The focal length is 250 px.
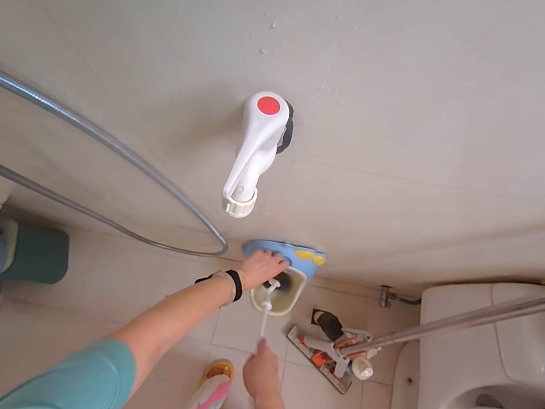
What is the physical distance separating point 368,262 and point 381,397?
642 millimetres

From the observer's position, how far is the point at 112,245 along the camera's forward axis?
1062 mm

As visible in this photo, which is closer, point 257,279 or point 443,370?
point 257,279

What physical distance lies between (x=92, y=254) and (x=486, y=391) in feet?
4.56

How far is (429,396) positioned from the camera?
61.5 centimetres

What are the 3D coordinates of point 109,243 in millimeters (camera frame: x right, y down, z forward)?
(-704, 169, 1061)

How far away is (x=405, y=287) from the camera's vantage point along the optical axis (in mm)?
848

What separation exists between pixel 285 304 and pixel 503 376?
0.48 metres

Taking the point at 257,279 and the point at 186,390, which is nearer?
the point at 257,279

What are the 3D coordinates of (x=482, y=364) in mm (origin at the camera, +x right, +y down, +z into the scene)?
(431, 328, 506)

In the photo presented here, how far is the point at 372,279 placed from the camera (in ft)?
3.03

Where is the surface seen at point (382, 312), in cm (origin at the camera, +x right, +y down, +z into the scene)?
(41.6, 41.0, 93.3)

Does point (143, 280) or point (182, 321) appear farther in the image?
point (143, 280)

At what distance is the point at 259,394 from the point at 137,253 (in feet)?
2.87

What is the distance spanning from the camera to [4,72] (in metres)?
0.23

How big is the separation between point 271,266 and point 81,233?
94.9cm

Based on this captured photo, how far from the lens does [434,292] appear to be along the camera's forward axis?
26.33 inches

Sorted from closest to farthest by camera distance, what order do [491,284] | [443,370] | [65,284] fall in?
[491,284], [443,370], [65,284]

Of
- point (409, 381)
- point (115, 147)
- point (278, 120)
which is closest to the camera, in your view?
point (278, 120)

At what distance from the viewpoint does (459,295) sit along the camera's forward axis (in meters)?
0.59

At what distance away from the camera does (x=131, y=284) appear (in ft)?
3.44

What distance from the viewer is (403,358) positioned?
0.91 m

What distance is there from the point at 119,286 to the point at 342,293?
3.051 feet
